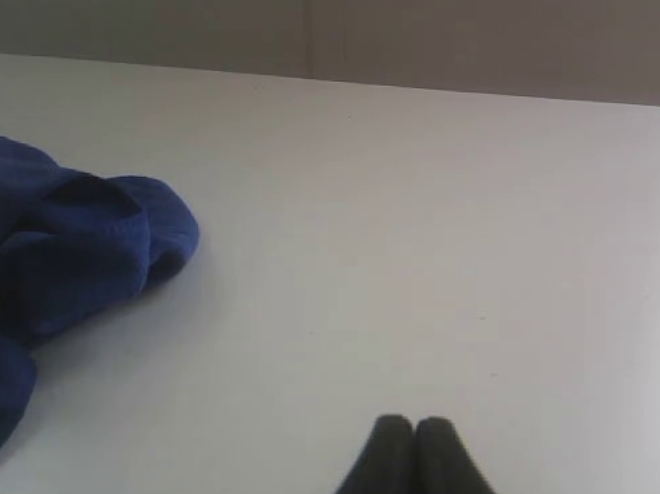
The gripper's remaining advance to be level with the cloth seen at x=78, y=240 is 22.9 cm.
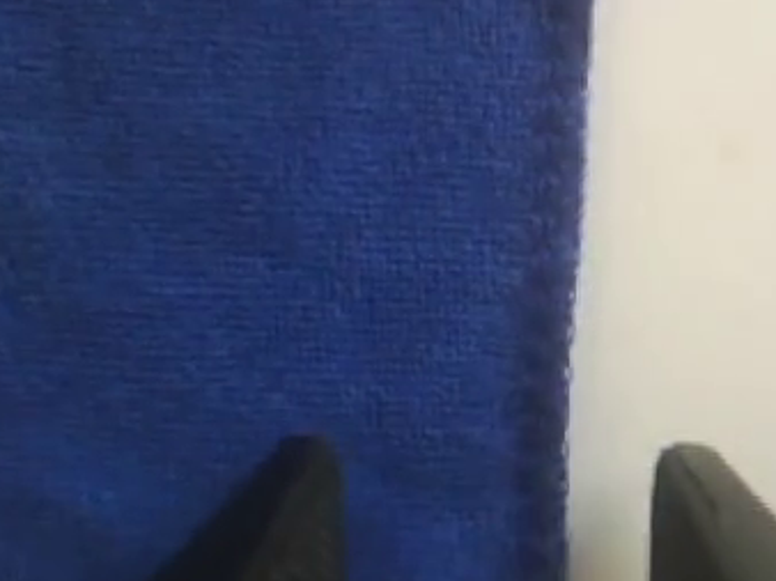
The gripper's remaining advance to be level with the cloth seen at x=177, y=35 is 2.5 cm.
